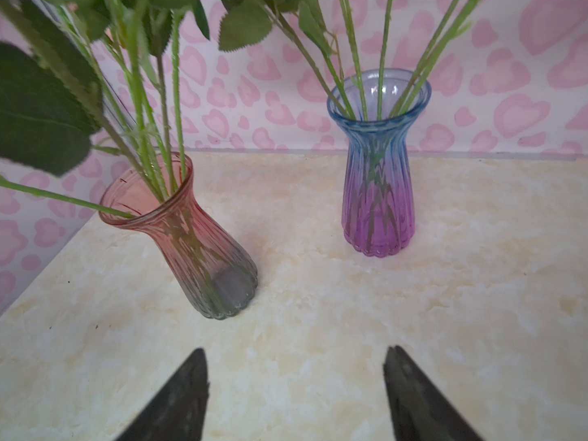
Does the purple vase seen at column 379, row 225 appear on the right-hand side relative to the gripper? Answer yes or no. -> Yes
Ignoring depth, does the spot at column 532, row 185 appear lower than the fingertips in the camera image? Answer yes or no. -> No.
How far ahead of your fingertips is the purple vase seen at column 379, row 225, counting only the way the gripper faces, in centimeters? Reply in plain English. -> Projected onto the approach axis, the distance from the fingertips to the purple vase seen at column 379, row 225 comes to 24.6 cm.
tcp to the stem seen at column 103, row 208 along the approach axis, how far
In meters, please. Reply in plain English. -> The forward distance from the fingertips along the approach axis to the stem seen at column 103, row 208 is 0.174 m.
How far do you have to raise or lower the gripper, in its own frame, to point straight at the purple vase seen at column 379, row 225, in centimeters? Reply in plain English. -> In the gripper's frame, the vertical correction needed to align with the purple vase seen at column 379, row 225 is 9.3 cm down.
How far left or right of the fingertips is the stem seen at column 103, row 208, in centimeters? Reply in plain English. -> With respect to the gripper tips, the lateral displacement of the stem seen at column 103, row 208 is 18.0 cm left.
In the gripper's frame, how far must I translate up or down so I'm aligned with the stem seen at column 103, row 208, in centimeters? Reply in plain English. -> In gripper coordinates, the vertical correction needed to align with the stem seen at column 103, row 208 is 3.1 cm down.
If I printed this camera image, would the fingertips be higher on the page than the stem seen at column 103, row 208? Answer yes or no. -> No.
